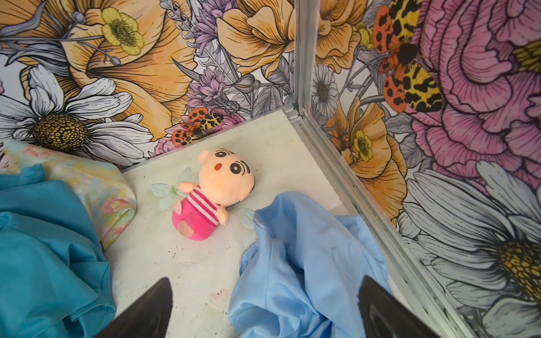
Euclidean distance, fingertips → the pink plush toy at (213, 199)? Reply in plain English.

The pink plush toy at (213, 199) is located 27.8 centimetres from the end effector's fingertips.

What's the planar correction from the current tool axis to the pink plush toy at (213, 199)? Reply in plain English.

To center the pink plush toy at (213, 199) on the tool axis, the gripper moves 9.3 centimetres left and 10.6 centimetres down.

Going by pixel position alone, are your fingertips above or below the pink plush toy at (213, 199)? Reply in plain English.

The fingertips appear below the pink plush toy at (213, 199) in the picture.

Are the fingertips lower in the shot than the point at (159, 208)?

Yes.

